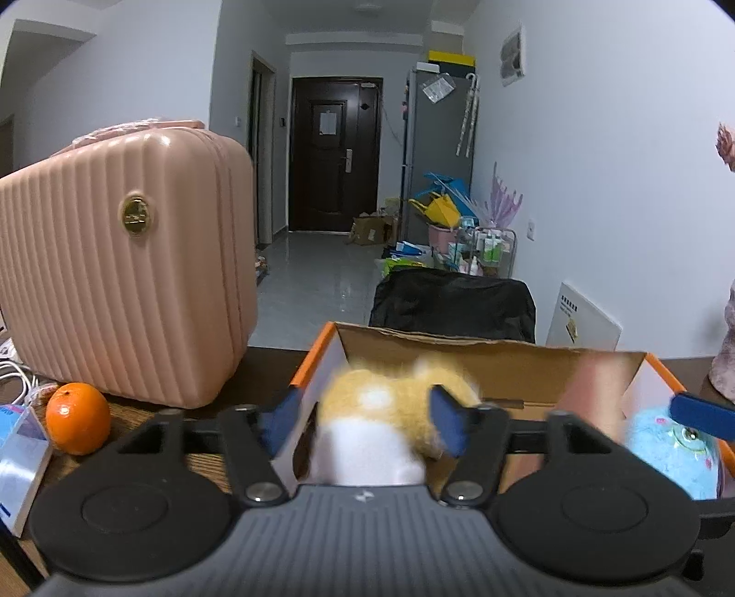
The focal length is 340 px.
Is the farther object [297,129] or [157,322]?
[297,129]

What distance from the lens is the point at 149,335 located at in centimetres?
22.6

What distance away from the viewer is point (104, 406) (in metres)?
0.216

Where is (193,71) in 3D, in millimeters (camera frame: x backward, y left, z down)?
(-1821, 1253, -1709)

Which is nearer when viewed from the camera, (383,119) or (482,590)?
(482,590)

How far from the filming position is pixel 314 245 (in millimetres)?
3967

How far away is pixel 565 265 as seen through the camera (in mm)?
1218

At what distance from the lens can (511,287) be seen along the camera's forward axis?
38.12 inches

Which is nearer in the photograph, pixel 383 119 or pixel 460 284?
pixel 460 284

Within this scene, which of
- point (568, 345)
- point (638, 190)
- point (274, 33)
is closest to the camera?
point (638, 190)

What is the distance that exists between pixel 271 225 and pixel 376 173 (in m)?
1.554

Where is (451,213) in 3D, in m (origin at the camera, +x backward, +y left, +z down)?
(-2.279, -0.591, -0.651)

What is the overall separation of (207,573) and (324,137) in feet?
15.204

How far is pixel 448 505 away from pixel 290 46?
480.7 centimetres

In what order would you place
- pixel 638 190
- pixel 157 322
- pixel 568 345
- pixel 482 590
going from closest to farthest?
pixel 482 590, pixel 157 322, pixel 638 190, pixel 568 345

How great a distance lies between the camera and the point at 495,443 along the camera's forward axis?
0.260 feet

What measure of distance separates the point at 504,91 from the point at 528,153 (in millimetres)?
609

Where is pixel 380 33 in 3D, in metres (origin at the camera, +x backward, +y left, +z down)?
(-3.210, -0.171, -3.337)

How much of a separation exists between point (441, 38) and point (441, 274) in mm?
3037

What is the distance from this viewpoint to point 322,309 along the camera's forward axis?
2408 mm

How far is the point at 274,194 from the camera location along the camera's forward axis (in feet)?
12.500

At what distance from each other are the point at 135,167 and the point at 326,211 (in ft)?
14.685

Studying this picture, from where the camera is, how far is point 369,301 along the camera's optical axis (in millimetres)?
2566
